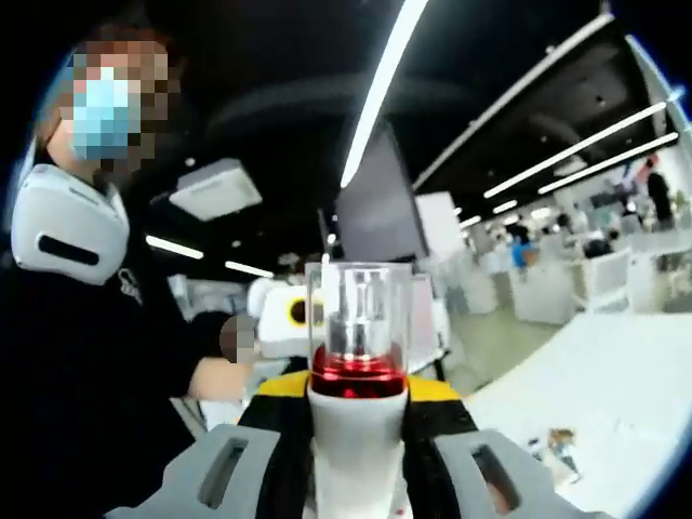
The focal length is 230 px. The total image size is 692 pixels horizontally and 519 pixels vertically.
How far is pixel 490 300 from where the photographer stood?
3318mm

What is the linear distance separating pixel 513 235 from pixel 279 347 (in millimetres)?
4813

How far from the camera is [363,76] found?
5.031ft

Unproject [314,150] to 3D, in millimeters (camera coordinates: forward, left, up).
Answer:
(2513, 566, 1476)

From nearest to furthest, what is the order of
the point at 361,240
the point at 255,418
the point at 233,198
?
the point at 255,418
the point at 361,240
the point at 233,198

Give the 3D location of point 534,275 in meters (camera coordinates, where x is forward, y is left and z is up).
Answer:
(2.128, -2.044, -0.053)

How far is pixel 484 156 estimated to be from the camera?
10.818ft

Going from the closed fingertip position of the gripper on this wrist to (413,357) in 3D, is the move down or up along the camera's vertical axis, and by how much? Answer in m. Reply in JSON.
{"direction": "down", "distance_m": 0.217}

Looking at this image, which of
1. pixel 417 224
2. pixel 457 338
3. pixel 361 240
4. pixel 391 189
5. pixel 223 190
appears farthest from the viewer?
pixel 457 338

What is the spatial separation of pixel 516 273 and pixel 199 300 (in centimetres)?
540.6

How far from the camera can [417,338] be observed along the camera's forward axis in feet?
2.403

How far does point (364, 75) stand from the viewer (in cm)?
152.0

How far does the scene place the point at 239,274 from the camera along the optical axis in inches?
186.42

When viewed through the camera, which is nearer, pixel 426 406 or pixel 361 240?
pixel 426 406

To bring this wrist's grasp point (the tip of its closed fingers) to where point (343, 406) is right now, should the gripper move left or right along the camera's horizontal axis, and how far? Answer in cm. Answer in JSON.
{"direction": "left", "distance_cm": 1.7}

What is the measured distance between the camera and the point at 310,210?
13.032 ft

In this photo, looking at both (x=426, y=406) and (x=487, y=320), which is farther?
(x=487, y=320)

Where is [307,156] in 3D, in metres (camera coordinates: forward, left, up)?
(2.567, 0.657, 1.432)

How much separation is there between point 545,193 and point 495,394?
15.311 ft

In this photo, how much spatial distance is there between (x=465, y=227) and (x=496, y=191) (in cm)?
115.1

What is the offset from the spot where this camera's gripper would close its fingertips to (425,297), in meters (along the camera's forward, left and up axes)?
(0.545, -0.186, -0.027)

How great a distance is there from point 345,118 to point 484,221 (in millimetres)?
3913

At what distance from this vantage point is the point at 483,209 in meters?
4.603

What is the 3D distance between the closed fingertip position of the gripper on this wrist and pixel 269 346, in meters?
0.104

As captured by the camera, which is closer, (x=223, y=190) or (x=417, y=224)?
(x=417, y=224)

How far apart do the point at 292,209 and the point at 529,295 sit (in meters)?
3.854

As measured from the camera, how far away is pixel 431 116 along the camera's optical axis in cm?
234.7
